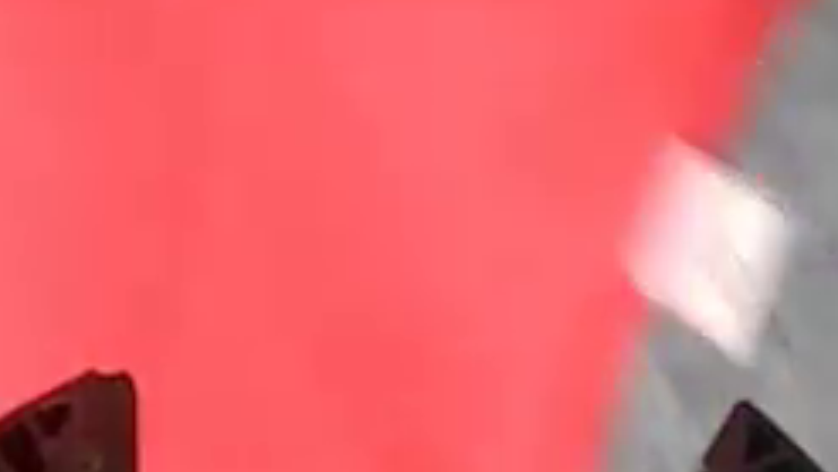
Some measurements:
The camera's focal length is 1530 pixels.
1. How wide is the small white tag, so I know how far to open the claw?
[A] 2 cm
[B] 3 cm
[A]
2. how far away is the small white tag from the camera in this shot
[A] 37 cm
[B] 19 cm
[B]
